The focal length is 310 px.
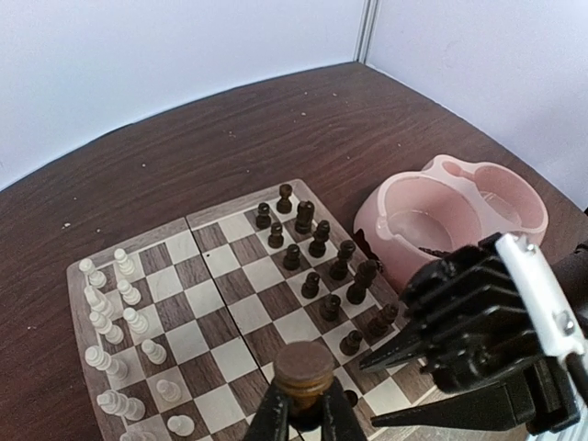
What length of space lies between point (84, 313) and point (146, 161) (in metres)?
0.250

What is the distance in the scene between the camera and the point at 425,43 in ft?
2.050

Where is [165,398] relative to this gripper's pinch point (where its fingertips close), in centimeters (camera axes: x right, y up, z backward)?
(-10.3, -7.3, -9.9)

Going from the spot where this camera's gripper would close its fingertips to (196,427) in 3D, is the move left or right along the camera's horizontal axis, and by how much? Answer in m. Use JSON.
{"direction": "left", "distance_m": 0.080}

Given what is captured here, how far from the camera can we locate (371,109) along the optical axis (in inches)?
21.97

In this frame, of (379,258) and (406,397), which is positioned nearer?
(406,397)

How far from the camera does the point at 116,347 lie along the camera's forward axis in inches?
8.53

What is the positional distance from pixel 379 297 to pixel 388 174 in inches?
8.56

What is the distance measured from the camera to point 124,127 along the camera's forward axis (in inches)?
18.15

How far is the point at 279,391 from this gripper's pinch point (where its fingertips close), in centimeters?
1.7

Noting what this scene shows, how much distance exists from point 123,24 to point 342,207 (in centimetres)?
45.2

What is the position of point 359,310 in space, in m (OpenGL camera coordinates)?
(0.051, -0.072, -0.266)

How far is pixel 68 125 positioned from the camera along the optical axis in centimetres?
40.3

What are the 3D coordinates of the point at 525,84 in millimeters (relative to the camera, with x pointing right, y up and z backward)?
(467, 304, -480)

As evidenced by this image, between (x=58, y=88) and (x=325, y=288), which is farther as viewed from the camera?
(x=58, y=88)

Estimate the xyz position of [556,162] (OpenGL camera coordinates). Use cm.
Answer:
(53.7, 14.3, -49.2)

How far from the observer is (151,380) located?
0.674 feet

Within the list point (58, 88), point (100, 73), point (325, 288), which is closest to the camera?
point (325, 288)

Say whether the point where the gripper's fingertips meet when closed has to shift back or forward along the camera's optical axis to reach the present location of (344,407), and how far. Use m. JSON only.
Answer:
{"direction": "back", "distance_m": 0.021}

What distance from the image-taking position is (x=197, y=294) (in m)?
0.259

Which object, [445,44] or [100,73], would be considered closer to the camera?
[100,73]

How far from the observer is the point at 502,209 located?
1.325 ft

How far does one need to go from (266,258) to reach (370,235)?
110 mm

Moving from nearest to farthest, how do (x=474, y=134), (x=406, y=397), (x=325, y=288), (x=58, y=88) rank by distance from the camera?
(x=406, y=397)
(x=325, y=288)
(x=58, y=88)
(x=474, y=134)

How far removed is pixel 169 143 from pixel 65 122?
205 mm

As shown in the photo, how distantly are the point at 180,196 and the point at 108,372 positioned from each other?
233mm

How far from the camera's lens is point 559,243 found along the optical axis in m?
0.383
